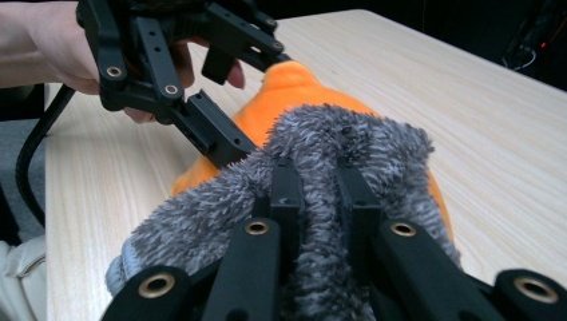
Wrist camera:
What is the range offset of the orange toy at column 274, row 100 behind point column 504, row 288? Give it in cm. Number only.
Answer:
10.1
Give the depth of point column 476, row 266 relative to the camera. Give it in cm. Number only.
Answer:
19.9
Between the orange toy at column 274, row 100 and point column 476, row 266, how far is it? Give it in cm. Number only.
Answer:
17.9
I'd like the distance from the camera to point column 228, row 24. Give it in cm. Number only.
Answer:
16.8
